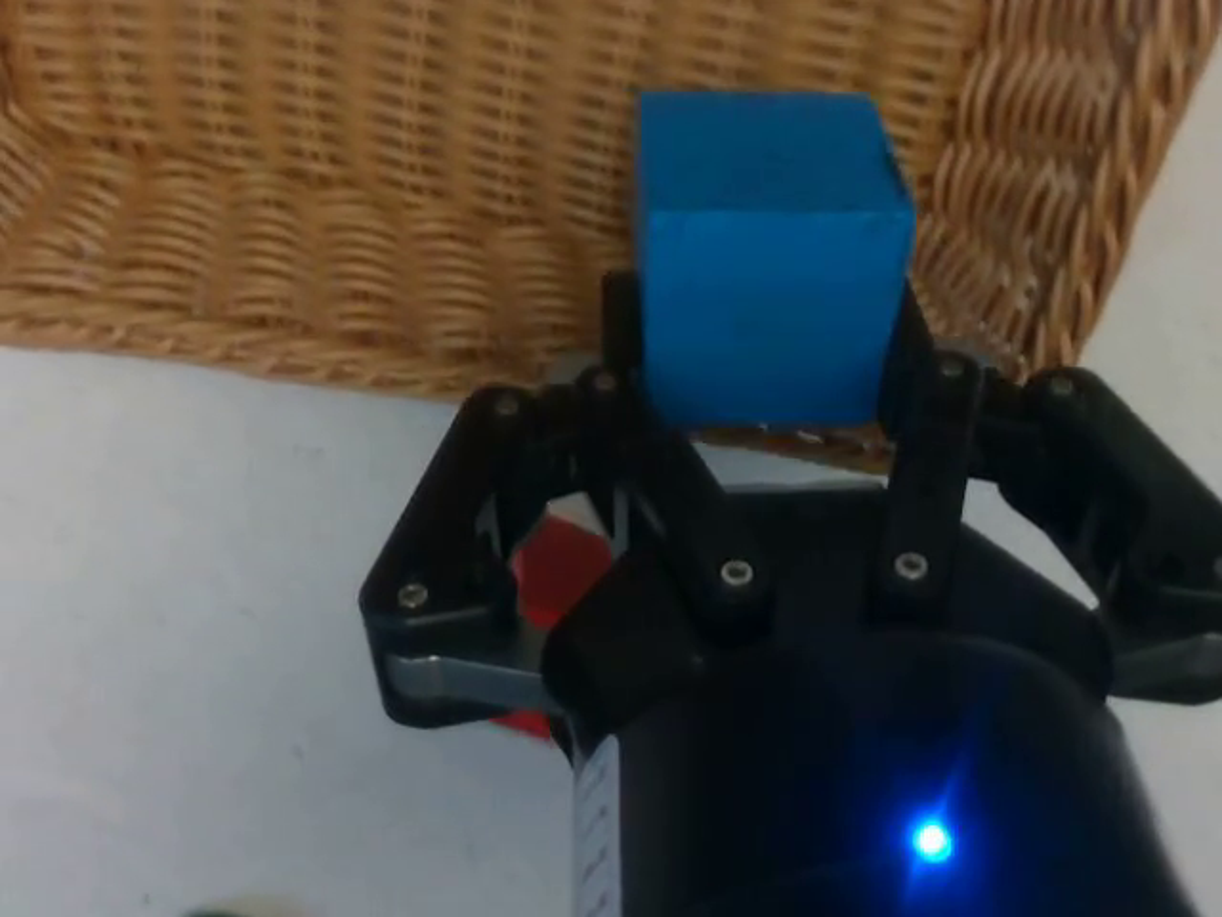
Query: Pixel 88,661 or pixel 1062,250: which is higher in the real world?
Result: pixel 1062,250
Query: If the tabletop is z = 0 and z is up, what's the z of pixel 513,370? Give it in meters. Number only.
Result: 0.065
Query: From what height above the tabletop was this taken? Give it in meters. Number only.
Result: 0.310
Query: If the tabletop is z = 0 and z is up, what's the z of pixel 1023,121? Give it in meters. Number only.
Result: 0.035
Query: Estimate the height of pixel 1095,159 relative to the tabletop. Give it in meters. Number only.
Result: 0.059
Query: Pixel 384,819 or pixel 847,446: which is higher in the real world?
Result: pixel 847,446
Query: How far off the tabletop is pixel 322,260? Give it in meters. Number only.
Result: 0.038
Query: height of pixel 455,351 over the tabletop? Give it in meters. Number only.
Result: 0.062
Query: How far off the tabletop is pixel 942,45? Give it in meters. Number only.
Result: 0.015
